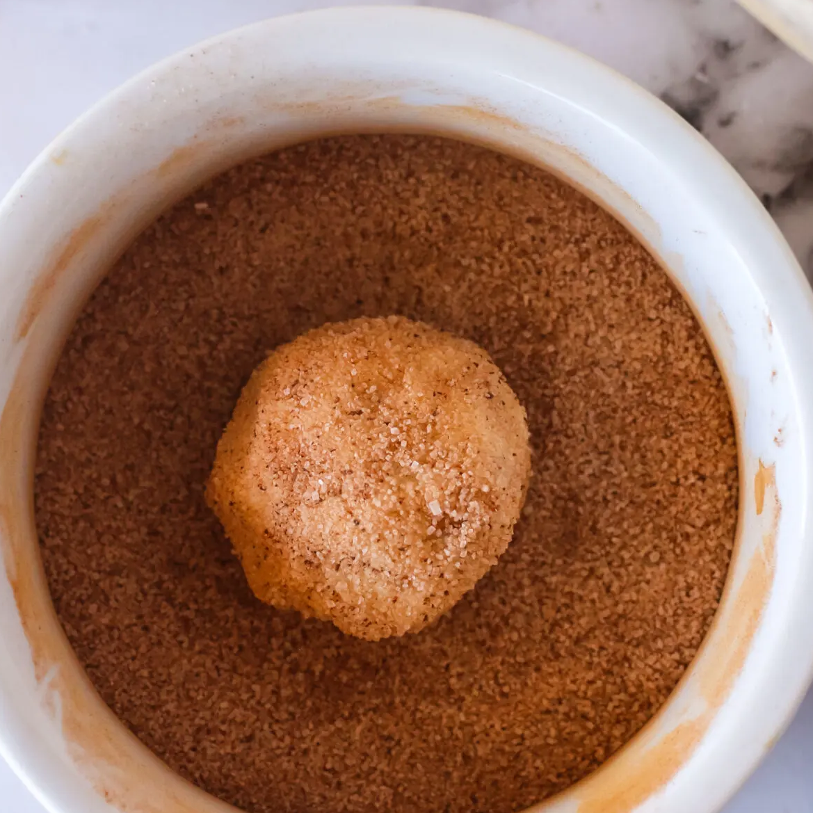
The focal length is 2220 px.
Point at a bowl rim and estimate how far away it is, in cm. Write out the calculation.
Position in the image: (641, 128)
Edges: (36, 791), (734, 171)
Size in the image = √((734 − 36)² + (791 − 171)²) = 934 px
Real size ≈ 9.2 cm
Distance from the camera = focal length × real size ÷ size in the image = 2220 × 9.2 ÷ 934 = 21.9 cm
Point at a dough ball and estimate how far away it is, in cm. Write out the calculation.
Position in the image: (371, 476)
Edges: (260, 597), (485, 350)
Size in the image = √((485 − 260)² + (597 − 350)²) = 334 px
Real size ≈ 3.4 cm
Distance from the camera = focal length × real size ÷ size in the image = 2220 × 3.4 ÷ 334 = 22.6 cm
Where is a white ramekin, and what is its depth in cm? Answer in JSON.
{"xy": [66, 272], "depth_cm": 23.0}
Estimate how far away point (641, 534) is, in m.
0.236
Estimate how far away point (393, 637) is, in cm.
23.6
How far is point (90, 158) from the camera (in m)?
0.221
